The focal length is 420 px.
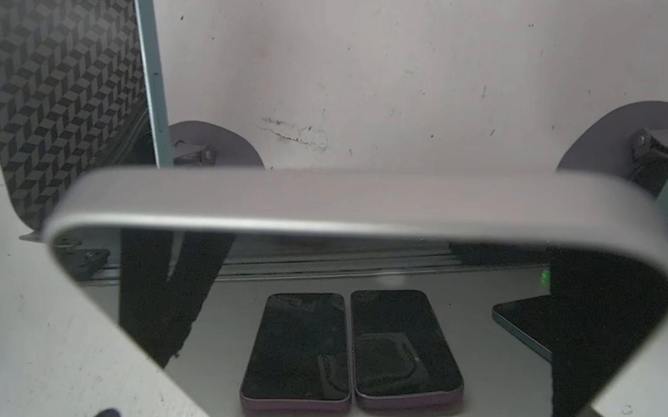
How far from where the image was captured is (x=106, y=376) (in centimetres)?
22.2

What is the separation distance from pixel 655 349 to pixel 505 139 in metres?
0.11

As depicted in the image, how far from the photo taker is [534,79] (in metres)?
0.21

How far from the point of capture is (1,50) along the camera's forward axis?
129 millimetres

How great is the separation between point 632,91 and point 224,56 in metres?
0.21

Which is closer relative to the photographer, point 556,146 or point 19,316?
point 556,146

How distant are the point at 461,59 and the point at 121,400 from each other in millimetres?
243

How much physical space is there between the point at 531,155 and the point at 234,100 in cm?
15.5

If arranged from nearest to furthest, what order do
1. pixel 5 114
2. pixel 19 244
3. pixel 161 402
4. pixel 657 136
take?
pixel 5 114 → pixel 657 136 → pixel 161 402 → pixel 19 244

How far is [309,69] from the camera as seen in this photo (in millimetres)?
227

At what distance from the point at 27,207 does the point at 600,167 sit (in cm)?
24.4

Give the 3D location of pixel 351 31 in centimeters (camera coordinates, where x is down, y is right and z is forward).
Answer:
(-9.0, 1.0, 22.6)

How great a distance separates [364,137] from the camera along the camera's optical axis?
217 millimetres

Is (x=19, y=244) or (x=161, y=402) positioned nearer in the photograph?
(x=161, y=402)

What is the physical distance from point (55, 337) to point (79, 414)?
0.133ft

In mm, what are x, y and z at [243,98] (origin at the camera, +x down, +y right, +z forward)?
(-57, -49, 230)

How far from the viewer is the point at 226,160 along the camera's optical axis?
22.7 cm

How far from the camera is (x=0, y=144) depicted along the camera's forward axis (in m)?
0.14

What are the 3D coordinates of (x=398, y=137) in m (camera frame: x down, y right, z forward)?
(-0.034, 0.033, 0.215)

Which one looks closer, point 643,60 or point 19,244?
point 643,60

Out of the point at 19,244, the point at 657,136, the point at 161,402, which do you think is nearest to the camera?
the point at 657,136

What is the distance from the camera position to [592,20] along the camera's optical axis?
20.9 cm

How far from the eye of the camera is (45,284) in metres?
0.23
